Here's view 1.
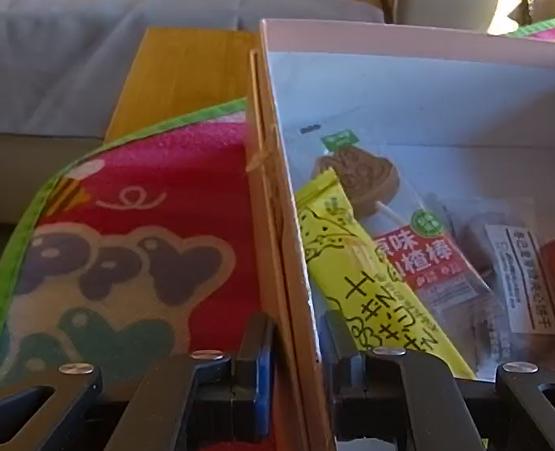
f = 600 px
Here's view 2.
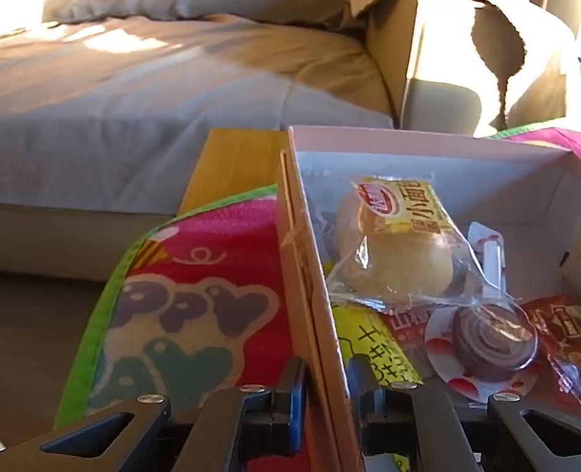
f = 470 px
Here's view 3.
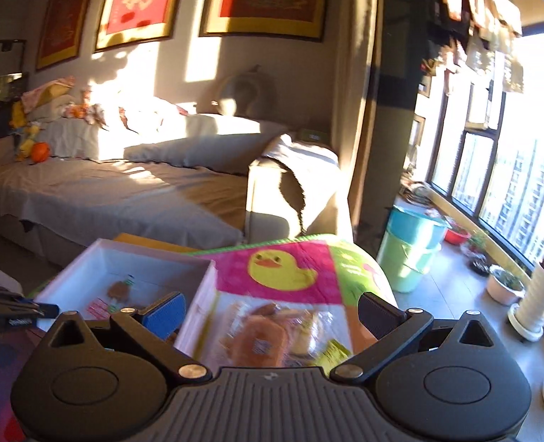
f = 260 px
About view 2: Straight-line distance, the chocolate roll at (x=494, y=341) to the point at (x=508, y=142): 0.14 metres.
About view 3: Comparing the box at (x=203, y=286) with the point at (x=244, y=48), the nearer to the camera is the box at (x=203, y=286).
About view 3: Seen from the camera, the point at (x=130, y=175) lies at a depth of 1.07 metres.
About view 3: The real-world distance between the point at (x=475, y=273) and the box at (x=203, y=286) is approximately 2.14 metres.
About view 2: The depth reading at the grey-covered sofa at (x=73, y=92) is 0.69 metres.
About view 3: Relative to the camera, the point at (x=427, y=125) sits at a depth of 3.07 metres.
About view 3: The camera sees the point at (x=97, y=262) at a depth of 0.34 metres.
